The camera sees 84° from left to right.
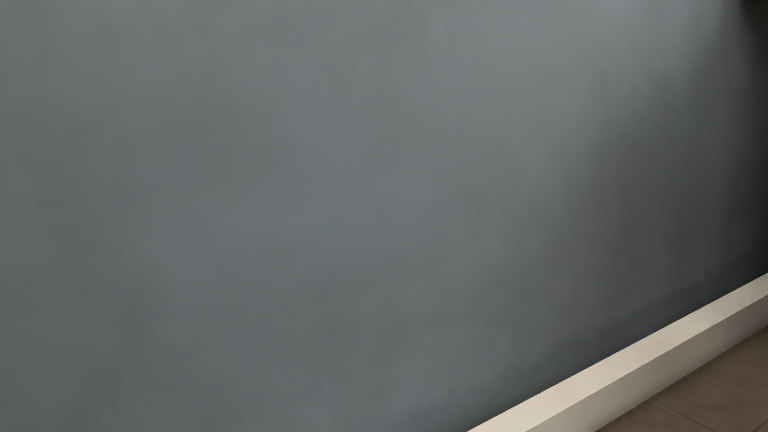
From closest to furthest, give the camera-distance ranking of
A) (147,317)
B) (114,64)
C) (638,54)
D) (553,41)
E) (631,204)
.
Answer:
(114,64) → (147,317) → (553,41) → (638,54) → (631,204)

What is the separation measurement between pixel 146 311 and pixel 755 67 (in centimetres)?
153.4

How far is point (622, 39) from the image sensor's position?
3.014 feet

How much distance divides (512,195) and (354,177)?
33.9 cm

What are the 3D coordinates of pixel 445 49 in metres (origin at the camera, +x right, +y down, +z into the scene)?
(0.106, -0.287, 0.738)

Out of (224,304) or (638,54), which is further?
(638,54)

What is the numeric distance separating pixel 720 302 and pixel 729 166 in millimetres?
377

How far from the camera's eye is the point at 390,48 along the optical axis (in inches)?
27.34

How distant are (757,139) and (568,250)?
0.76 m

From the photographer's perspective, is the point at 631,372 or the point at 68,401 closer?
the point at 68,401

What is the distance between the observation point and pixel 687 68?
3.369 feet

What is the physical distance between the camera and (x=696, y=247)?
3.783 feet

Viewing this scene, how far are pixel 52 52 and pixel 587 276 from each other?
103.7 cm

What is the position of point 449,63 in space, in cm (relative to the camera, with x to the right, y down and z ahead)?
(11.4, -26.5, 74.5)

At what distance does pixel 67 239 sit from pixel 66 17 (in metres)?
0.27

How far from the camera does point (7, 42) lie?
49.2cm

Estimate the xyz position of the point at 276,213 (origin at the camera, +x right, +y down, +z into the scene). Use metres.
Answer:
(-0.164, -0.004, 0.654)

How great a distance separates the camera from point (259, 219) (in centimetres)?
64.4

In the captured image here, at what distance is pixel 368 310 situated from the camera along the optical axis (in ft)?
2.45

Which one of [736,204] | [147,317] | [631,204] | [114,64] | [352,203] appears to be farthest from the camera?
[736,204]

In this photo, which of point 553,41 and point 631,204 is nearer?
point 553,41

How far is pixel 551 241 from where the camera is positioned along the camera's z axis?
91.5cm

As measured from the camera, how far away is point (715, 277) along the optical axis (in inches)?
47.86
